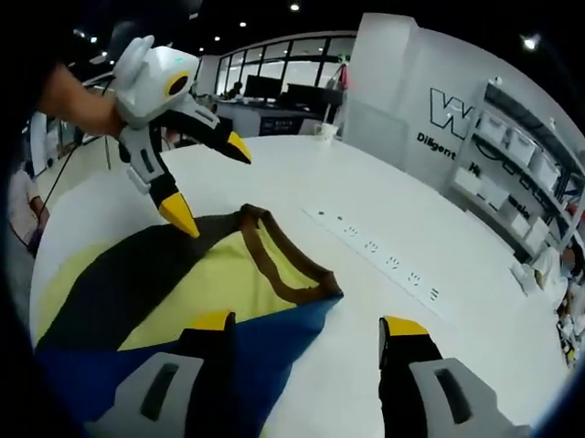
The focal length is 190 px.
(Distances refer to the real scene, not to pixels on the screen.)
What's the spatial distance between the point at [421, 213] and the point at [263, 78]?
The Euclidean distance from the point at [421, 213] to the point at [263, 78] measures 280.5 cm.

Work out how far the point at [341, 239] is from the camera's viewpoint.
The camera depth at the point at [341, 239] is 28.4 cm.

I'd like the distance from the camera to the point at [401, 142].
In camera coordinates, the point at [401, 142] has a depth of 99.9 cm.

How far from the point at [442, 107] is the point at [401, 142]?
Measured point to point, the point at [401, 142] and the point at [442, 107] are 140.1 cm apart.

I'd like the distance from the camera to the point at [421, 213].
The distance between the lens and the point at [421, 213] is 43.1 cm.

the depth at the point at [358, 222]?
The point at [358, 222] has a depth from the camera of 33.3 cm.

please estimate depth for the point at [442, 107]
As far as I can tell, the point at [442, 107] is 145.8 cm from the camera.

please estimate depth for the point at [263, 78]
The camera sees the point at [263, 78] at a depth of 209.9 cm.

